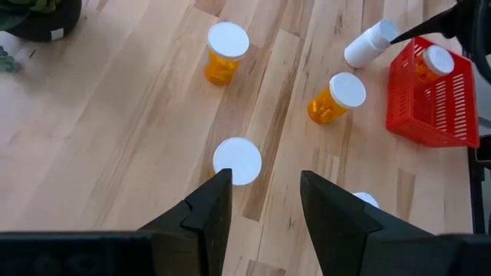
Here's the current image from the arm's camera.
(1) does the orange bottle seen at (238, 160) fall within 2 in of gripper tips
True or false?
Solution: False.
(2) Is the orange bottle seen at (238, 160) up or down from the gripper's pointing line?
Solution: Down.
